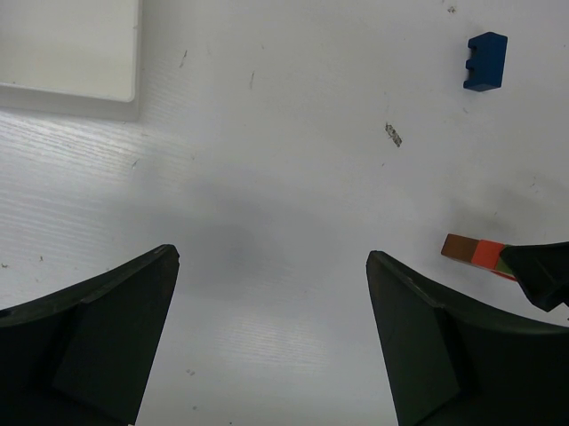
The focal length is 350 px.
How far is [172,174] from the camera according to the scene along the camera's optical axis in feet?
1.046

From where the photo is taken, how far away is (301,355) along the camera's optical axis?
39.5 cm

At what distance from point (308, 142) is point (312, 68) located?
7.4 cm

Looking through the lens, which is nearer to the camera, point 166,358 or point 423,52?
point 166,358

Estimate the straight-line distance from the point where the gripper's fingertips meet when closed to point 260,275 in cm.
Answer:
22.0

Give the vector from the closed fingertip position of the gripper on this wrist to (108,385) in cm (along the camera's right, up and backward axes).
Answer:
(-4.2, -3.0, 5.5)

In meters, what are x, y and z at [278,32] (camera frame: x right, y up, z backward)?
(-0.006, 0.179, -0.338)

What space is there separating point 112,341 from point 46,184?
246 millimetres

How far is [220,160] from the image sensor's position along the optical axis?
0.333 metres

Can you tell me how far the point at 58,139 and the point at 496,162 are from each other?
50.8cm

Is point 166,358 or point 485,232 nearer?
point 166,358

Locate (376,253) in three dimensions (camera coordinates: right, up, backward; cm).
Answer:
(3.7, -1.5, -14.1)

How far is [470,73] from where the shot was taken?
43.1 centimetres

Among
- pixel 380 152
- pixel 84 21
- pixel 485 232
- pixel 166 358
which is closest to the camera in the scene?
pixel 84 21

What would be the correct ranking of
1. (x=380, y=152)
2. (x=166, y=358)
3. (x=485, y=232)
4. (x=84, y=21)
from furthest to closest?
(x=485, y=232)
(x=380, y=152)
(x=166, y=358)
(x=84, y=21)

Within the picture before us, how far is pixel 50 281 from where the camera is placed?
29.4 cm

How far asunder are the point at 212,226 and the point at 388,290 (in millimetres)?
244

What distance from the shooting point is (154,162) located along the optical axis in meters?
0.312

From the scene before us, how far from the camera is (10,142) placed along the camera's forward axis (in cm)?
27.1

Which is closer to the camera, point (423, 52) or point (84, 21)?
point (84, 21)

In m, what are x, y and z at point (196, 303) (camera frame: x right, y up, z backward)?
(-0.086, -0.086, -0.343)

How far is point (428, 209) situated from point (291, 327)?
223mm

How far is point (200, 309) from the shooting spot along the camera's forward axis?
1.130 ft

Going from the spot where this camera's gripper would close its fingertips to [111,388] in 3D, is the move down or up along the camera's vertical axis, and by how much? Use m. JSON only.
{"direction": "down", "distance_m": 0.031}

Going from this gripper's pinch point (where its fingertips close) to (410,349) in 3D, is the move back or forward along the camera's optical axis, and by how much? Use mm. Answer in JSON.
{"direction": "back", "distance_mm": 51}

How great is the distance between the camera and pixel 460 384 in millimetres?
70

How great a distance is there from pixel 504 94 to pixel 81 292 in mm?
535
